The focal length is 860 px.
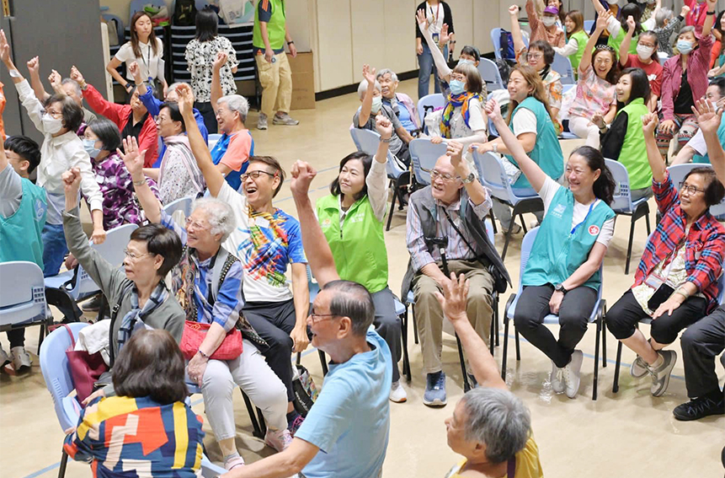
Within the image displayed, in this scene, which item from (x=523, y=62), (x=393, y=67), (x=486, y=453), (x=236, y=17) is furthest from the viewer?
(x=393, y=67)

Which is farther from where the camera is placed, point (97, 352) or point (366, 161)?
point (366, 161)

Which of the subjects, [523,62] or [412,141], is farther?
[523,62]

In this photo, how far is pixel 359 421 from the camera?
280 centimetres

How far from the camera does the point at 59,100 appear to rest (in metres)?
5.74

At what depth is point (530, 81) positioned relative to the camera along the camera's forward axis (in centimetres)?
646

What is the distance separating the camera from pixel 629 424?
173 inches

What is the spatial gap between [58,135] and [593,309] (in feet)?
12.0

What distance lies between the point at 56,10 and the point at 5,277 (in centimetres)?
549

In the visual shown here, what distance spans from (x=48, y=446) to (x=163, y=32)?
8.95 m

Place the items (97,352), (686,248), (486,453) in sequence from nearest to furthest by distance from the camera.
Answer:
(486,453) < (97,352) < (686,248)

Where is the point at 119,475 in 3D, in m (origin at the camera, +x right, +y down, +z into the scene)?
(-0.77, 0.75, 2.75)

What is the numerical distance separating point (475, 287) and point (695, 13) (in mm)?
8076

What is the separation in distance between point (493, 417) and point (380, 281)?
229 cm

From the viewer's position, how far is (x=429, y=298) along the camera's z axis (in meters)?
4.65

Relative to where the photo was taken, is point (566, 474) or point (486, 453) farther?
point (566, 474)

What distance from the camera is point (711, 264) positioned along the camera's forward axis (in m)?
4.45

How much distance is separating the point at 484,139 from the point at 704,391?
10.1 ft

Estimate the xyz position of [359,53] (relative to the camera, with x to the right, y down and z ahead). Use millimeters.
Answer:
(-42, -3080, 14320)

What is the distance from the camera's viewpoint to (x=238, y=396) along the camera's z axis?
482 centimetres

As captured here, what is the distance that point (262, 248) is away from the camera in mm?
4410

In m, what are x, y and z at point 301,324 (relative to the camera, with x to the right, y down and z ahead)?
(-0.30, 0.42, 4.27)

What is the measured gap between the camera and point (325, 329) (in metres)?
2.90
